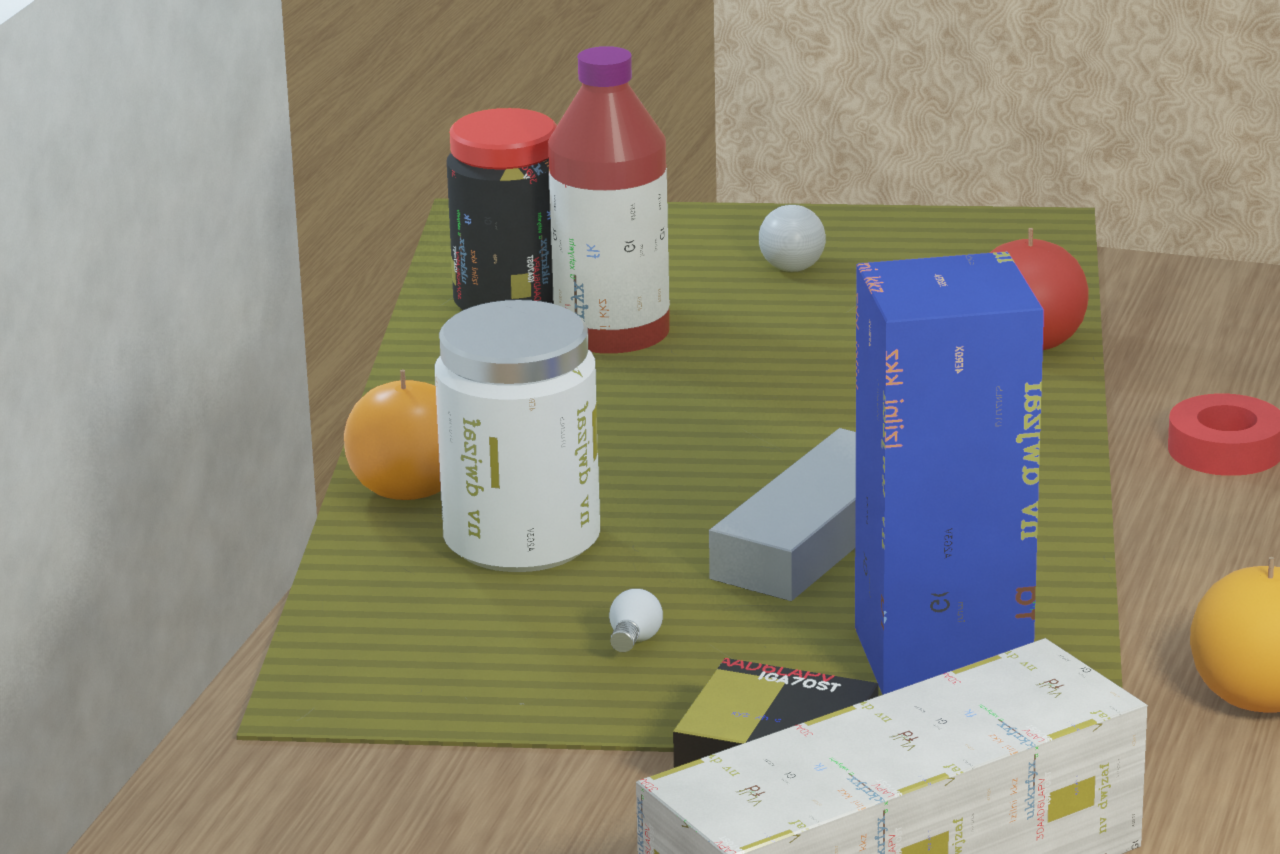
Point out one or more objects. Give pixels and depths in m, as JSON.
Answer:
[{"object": "block", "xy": [791, 524], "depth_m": 1.806}, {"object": "jar", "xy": [500, 207], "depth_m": 2.065}]

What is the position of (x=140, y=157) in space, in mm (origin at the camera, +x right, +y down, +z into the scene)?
(-294, -159, 2133)

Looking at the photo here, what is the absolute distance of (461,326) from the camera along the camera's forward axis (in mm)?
1811

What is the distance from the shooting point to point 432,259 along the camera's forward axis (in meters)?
2.19

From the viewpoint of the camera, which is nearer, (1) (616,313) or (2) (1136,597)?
(2) (1136,597)

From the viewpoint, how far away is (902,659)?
170.0 centimetres

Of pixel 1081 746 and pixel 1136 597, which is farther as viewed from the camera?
pixel 1136 597

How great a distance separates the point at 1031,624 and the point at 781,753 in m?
0.22

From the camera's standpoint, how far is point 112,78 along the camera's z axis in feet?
6.84

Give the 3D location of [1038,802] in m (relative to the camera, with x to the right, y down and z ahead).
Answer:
(0.170, 0.160, 1.544)

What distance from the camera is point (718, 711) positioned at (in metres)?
1.65

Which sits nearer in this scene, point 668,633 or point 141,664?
point 668,633

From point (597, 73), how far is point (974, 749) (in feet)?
1.99

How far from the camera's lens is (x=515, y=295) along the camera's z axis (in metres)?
2.09

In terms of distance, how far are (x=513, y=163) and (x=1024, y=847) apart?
2.131 feet

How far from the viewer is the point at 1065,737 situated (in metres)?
1.54

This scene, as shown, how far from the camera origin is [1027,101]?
2.44 m

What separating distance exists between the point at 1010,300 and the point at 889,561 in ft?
0.45
